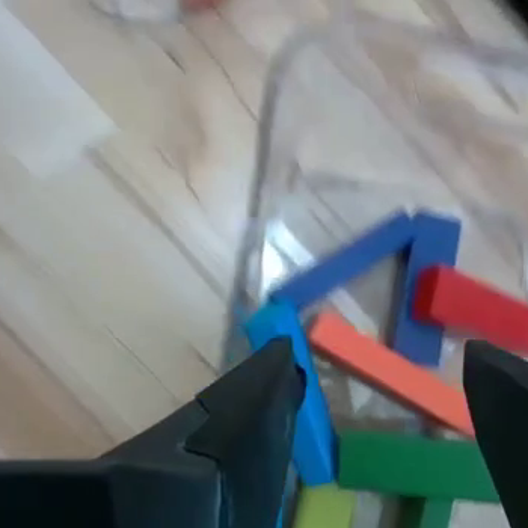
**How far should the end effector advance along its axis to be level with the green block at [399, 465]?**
6.7 centimeters

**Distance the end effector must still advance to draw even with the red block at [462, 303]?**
11.4 centimeters

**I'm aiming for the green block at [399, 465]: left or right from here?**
right

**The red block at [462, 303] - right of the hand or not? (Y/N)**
Y

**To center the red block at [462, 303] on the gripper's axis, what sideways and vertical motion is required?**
right 4.8 centimeters, down 3.7 centimeters

